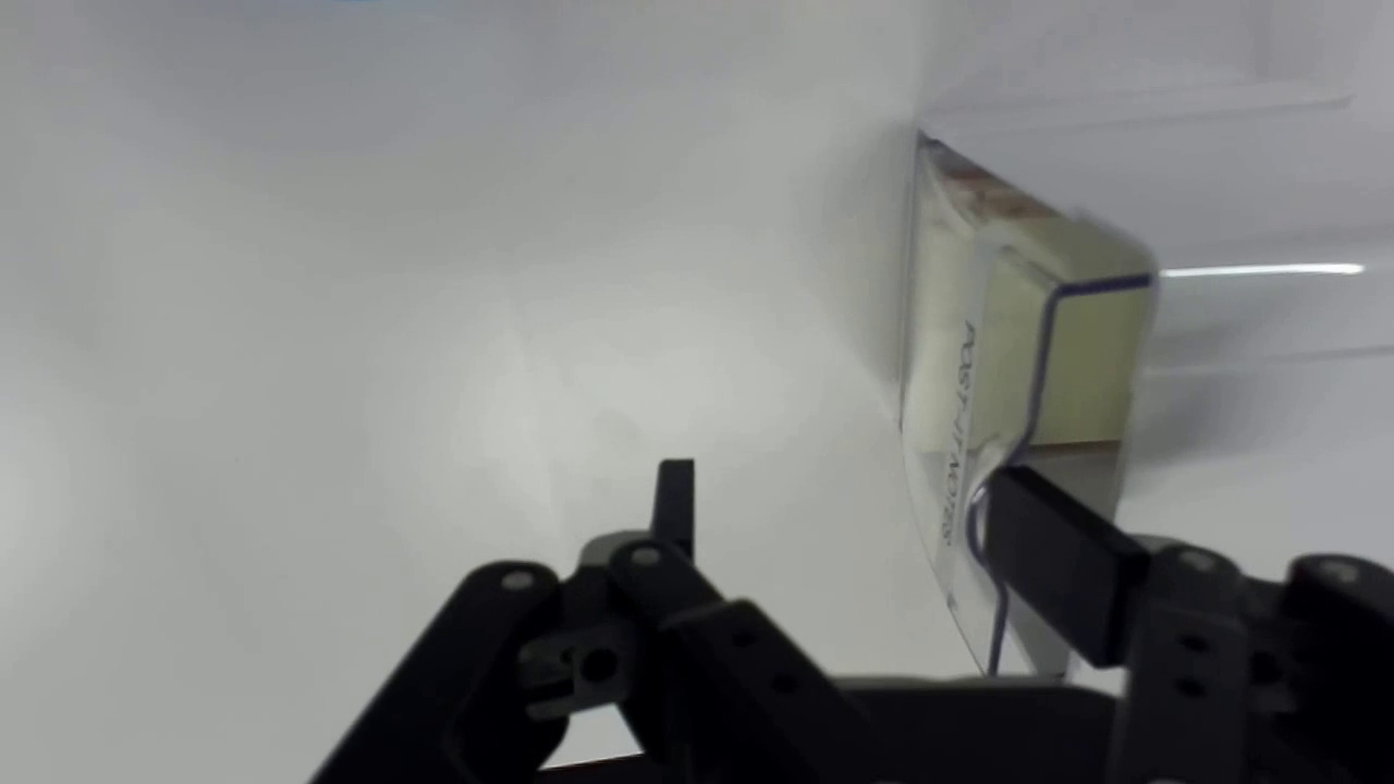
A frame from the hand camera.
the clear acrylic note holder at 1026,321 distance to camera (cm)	17
